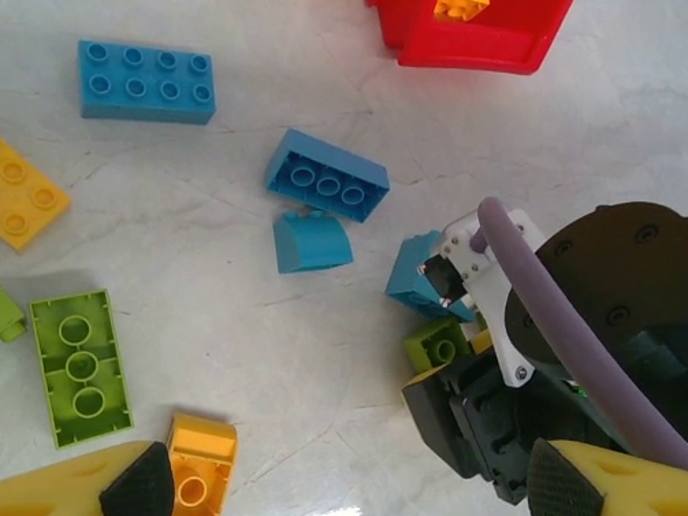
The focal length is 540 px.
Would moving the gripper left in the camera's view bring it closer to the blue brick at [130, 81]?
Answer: Yes.
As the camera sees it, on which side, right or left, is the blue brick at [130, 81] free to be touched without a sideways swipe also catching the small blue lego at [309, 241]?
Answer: Left.
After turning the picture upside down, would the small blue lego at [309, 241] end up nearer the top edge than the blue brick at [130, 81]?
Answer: Yes.
